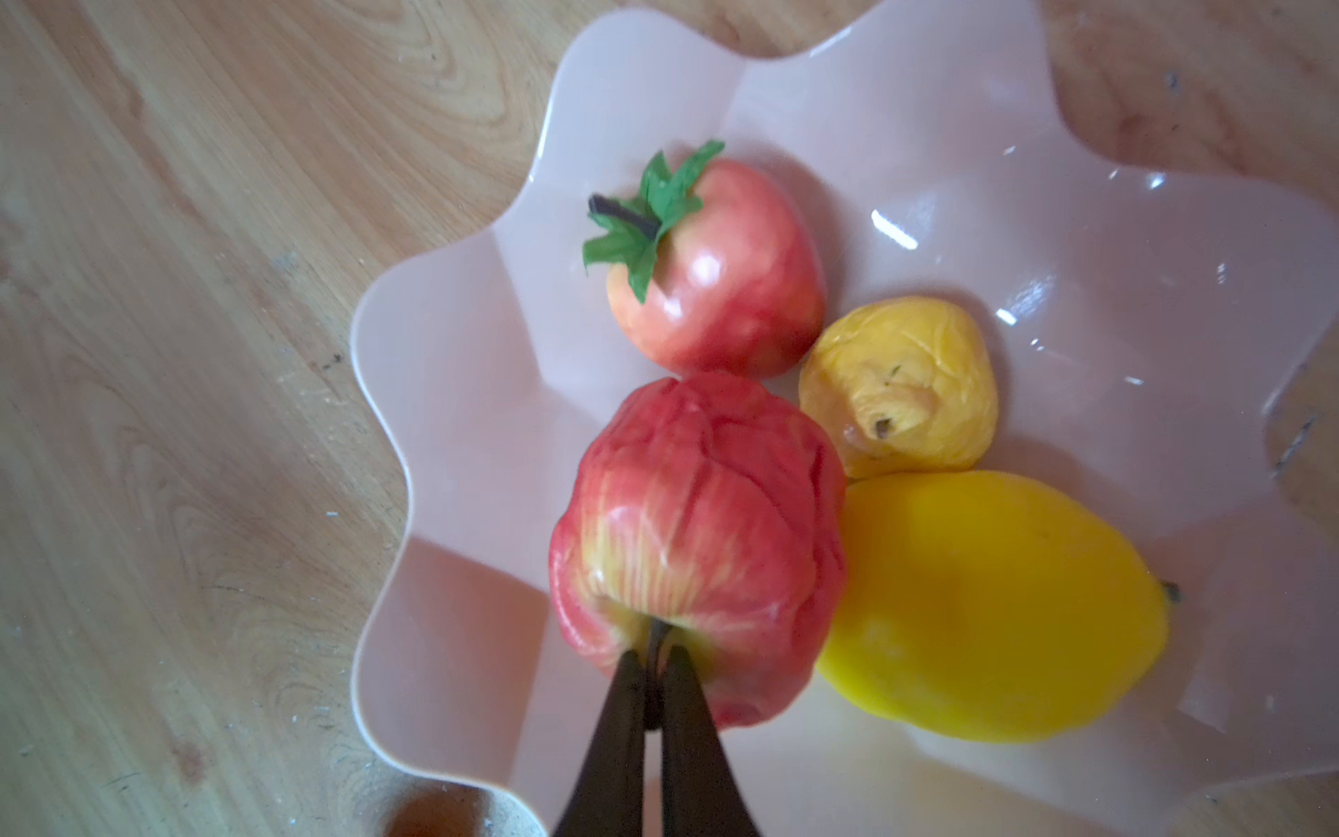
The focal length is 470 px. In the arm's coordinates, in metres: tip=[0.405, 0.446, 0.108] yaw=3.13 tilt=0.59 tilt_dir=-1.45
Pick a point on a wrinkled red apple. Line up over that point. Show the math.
Wrinkled red apple: at (695, 542)
Where the gripper would land: (658, 675)
Error right in the picture ~ 0.008 m
Error up in the picture ~ 0.027 m
Picture right, in the arm's axes = (cos(yaw), sin(yaw)) = (cos(3.13), sin(3.13)) = (-1.000, 0.012)
Picture up, in the arm's axes = (-sin(yaw), cos(yaw)) = (-0.012, -1.000)
Move = error right * picture right + error up * picture up = 0.008 * (-1.000, 0.012) + 0.027 * (-0.012, -1.000) = (-0.008, -0.027) m
New position = tip + move = (0.405, 0.446) + (-0.008, -0.027) = (0.397, 0.419) m
Length of the move = sqrt((-0.008)**2 + (-0.027)**2) = 0.028 m
Lined up to begin with (within 0.02 m)? 0.028 >= 0.02, so no
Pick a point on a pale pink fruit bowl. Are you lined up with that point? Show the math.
Pale pink fruit bowl: at (448, 378)
Where the gripper would land: (658, 675)
Error right in the picture ~ -0.068 m
Error up in the picture ~ 0.064 m
Picture right, in the arm's axes = (cos(yaw), sin(yaw)) = (cos(3.13), sin(3.13)) = (-1.000, 0.012)
Picture up, in the arm's axes = (-sin(yaw), cos(yaw)) = (-0.012, -1.000)
Move = error right * picture right + error up * picture up = -0.068 * (-1.000, 0.012) + 0.064 * (-0.012, -1.000) = (0.067, -0.065) m
New position = tip + move = (0.405, 0.446) + (0.067, -0.065) = (0.472, 0.381) m
Length of the move = sqrt(0.067**2 + (-0.065)**2) = 0.093 m
Lined up (within 0.02 m)? 0.093 >= 0.02, so no
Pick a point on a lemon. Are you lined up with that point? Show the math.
Lemon: at (992, 608)
Where the gripper would land: (658, 675)
Error right in the picture ~ 0.077 m
Error up in the picture ~ 0.009 m
Picture right, in the arm's axes = (cos(yaw), sin(yaw)) = (cos(3.13), sin(3.13)) = (-1.000, 0.012)
Picture up, in the arm's axes = (-sin(yaw), cos(yaw)) = (-0.012, -1.000)
Move = error right * picture right + error up * picture up = 0.077 * (-1.000, 0.012) + 0.009 * (-0.012, -1.000) = (-0.077, -0.008) m
New position = tip + move = (0.405, 0.446) + (-0.077, -0.008) = (0.328, 0.438) m
Length of the move = sqrt((-0.077)**2 + (-0.008)**2) = 0.077 m
Lined up (within 0.02 m)? 0.077 >= 0.02, so no
